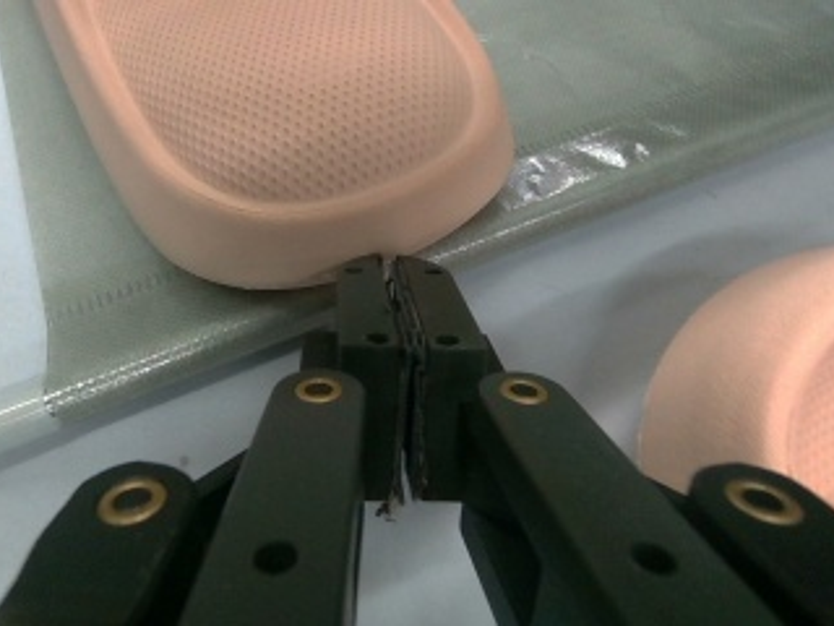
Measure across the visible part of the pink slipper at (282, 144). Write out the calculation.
Actual size: about 9.3 cm
Edge pixels: (95, 144), (512, 144)
Size in the image = 512 - 95 = 417 px
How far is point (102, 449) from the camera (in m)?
0.11
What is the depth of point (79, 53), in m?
0.12
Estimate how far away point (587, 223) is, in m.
0.14
